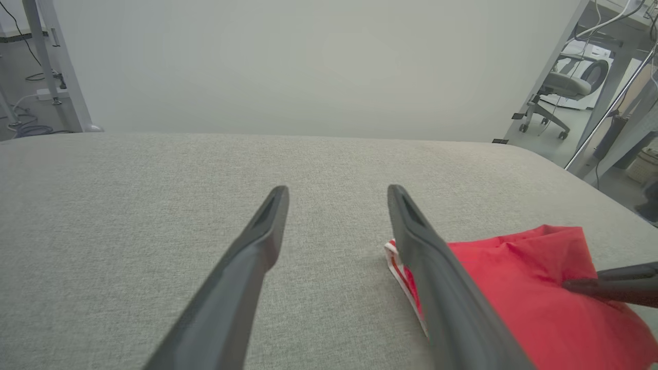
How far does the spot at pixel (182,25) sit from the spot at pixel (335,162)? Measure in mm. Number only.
450

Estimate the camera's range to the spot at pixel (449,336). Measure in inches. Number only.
2.2

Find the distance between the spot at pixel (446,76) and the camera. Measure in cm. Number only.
66.9

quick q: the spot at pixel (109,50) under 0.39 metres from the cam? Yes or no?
No.

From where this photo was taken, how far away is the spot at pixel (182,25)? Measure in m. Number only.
0.511

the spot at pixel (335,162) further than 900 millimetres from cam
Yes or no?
No.

